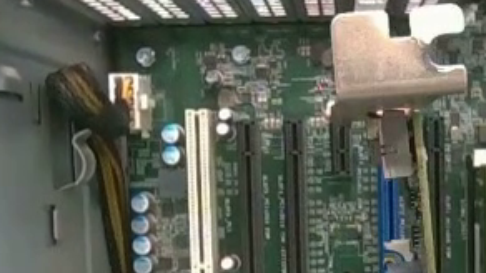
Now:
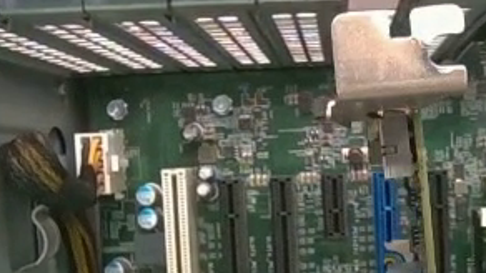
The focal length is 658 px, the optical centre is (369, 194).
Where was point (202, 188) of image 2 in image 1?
[221, 128]
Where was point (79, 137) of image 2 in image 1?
[112, 77]
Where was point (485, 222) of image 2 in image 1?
[477, 162]
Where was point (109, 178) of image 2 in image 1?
[138, 115]
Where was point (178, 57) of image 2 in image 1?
[205, 4]
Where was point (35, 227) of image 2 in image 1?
[75, 151]
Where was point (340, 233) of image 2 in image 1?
[346, 172]
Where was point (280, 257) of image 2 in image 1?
[291, 193]
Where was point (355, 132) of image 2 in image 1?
hidden
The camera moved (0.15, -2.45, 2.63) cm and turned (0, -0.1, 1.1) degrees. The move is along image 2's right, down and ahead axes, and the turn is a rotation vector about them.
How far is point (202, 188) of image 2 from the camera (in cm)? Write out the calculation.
Match in image 1: (221, 128)
Lens distortion: small
Without the rotation = (221, 128) rotated by (0, 0.1, -1.1) degrees = (221, 131)
Shift in y = 131 - 188 = -57 px
Pixels from centre = 131 - 194 = -63 px
Depth = (focal length × move down - pixels from centre × move ahead) / shift = (658 × (-2.45) - (-63) × 2.63) / (-57) = (-1612.1 - (-165.69)) / (-57) = -1446.41 / (-57) = 25.4 cm
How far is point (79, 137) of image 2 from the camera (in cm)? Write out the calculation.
Match in image 1: (112, 77)
Lens distortion: small
Without the rotation = (112, 77) rotated by (0, 0.1, -1.1) degrees = (111, 82)
Shift in y = 82 - 137 = -55 px
Pixels from centre = 82 - 194 = -112 px
Depth = (focal length × move down - pixels from centre × move ahead) / shift = (658 × (-2.45) - (-112) × 2.63) / (-55) = (-1612.1 - (-294.56)) / (-55) = -1317.54 / (-55) = 24.0 cm
